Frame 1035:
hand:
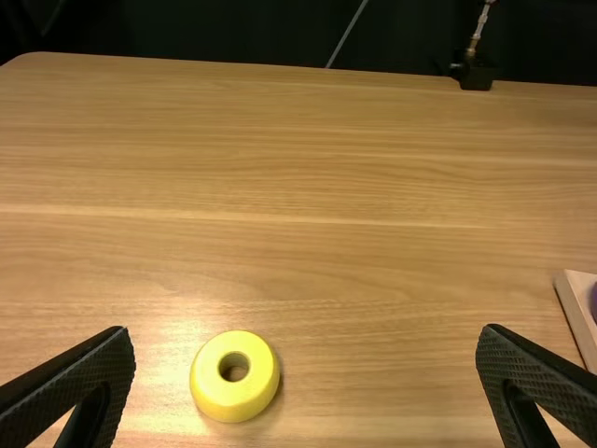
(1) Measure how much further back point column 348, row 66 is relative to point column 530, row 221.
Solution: ~27.1 centimeters.
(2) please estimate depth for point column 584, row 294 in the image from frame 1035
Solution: ~24.5 centimeters.
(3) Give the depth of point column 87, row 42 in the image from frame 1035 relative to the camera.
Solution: ~58.5 centimeters.
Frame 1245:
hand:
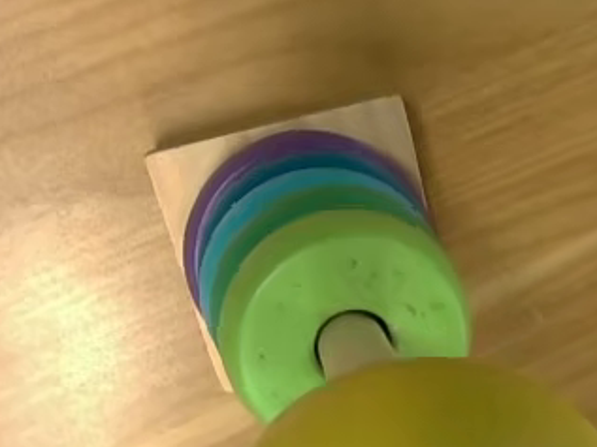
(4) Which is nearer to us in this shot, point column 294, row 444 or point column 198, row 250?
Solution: Point column 294, row 444.
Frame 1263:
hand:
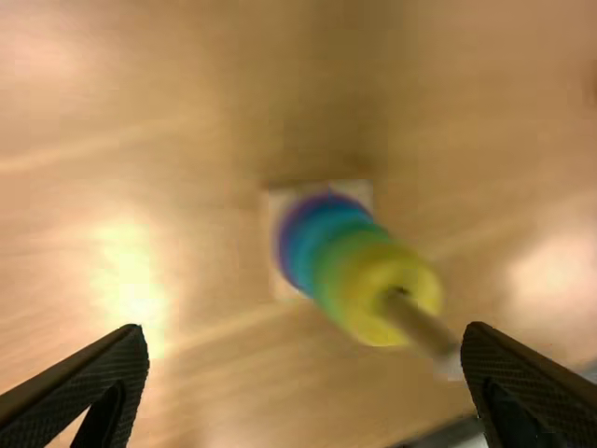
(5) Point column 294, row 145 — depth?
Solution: ~28.5 centimeters.
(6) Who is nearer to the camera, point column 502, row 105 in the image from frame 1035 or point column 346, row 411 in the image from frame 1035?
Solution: Point column 346, row 411 in the image from frame 1035.
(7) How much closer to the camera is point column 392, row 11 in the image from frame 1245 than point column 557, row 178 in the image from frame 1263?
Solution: 8.9 centimeters.
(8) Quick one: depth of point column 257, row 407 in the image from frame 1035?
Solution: ~18.5 centimeters.
